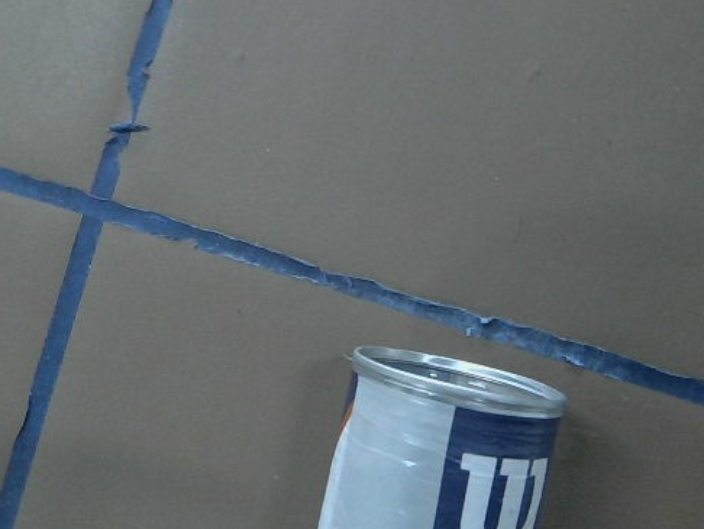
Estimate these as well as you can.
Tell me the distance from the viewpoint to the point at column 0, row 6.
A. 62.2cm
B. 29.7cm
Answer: B. 29.7cm
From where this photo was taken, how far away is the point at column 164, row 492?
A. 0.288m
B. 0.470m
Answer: A. 0.288m
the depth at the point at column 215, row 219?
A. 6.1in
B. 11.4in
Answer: B. 11.4in
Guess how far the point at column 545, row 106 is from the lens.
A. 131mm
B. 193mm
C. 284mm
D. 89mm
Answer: C. 284mm
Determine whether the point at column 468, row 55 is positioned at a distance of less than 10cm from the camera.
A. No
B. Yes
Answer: A. No
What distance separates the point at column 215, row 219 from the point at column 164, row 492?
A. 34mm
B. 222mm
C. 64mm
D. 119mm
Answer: D. 119mm
